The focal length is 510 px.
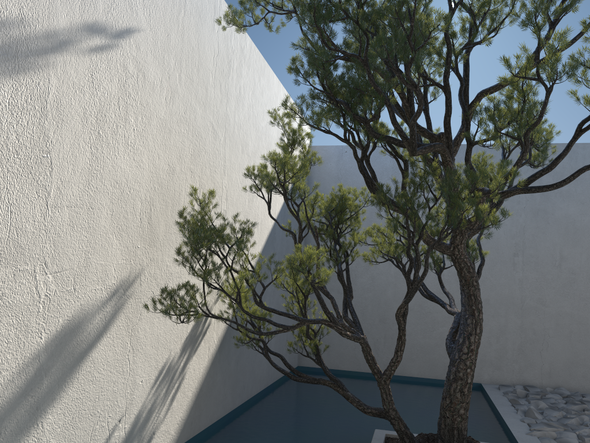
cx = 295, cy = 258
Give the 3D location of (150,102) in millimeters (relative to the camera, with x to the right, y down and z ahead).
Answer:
(-760, -818, 2672)

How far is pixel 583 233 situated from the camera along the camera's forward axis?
18.5 feet

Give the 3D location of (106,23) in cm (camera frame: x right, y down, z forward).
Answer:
(-84, -105, 229)

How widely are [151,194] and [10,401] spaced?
49.8 inches

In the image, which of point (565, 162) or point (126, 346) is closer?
point (126, 346)

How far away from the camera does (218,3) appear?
348 centimetres

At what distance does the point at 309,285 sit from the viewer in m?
3.41

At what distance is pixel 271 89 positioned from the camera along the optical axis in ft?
15.5

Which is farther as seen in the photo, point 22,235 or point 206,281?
point 206,281

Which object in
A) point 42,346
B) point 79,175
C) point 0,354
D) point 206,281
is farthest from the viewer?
point 206,281

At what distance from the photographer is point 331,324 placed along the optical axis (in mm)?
2974

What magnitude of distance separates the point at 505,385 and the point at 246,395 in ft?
9.66

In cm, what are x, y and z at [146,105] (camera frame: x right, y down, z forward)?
(-77, -79, 263)

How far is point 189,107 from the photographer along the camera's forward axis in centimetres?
311

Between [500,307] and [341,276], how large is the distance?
307 centimetres

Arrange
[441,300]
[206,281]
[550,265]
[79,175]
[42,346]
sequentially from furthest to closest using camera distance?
[550,265]
[441,300]
[206,281]
[79,175]
[42,346]

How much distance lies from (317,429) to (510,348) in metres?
2.96

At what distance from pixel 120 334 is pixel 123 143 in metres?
0.93

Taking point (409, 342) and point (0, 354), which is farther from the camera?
point (409, 342)

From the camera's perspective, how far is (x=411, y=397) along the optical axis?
16.8 ft

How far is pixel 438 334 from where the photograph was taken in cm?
594

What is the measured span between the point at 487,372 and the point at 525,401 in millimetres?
930

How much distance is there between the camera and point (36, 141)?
1901 mm
